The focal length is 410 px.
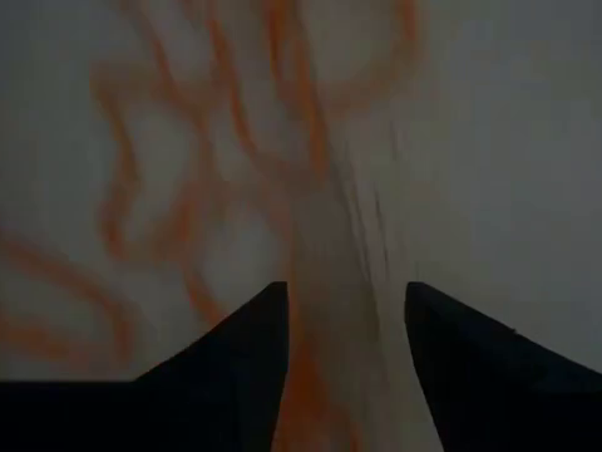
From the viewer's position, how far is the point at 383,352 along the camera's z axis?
0.131 meters

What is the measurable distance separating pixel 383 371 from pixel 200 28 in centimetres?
13.6

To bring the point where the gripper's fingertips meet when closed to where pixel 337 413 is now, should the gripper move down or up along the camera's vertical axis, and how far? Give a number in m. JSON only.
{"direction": "down", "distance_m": 0.041}

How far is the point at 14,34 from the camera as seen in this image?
15.3cm

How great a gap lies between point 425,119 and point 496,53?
36 millimetres

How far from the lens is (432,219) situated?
0.137 metres

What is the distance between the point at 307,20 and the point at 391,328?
11.3cm

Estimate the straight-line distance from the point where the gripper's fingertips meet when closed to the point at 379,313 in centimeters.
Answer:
2.9

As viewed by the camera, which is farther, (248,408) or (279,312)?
(279,312)

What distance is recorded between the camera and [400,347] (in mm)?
131

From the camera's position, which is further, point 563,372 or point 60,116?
point 60,116

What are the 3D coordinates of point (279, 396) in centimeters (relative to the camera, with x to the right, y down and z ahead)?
(-0.5, 3.8, 9.0)

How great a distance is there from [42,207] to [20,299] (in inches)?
1.24

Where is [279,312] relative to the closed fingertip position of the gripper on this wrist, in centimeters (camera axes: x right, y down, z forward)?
(-1.8, -0.1, -2.2)

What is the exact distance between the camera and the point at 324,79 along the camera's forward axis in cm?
14.6

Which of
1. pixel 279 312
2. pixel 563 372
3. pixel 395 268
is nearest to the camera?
pixel 563 372

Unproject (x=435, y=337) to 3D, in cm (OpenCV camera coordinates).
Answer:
(2.9, 2.3, 8.5)

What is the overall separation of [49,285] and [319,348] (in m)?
0.093

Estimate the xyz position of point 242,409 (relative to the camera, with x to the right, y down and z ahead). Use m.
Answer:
(-0.009, 0.027, 0.061)

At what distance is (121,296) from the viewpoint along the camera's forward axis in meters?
0.138

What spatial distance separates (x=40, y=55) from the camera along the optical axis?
151 millimetres

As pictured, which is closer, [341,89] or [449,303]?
[449,303]

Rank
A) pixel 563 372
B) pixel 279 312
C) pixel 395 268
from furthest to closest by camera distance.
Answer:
pixel 395 268, pixel 279 312, pixel 563 372

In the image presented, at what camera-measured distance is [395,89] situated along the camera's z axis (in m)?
0.144

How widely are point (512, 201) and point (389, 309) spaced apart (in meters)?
0.056

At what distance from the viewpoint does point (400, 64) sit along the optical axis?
145 millimetres

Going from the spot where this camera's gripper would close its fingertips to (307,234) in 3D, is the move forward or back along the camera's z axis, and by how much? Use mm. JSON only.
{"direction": "forward", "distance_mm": 29}
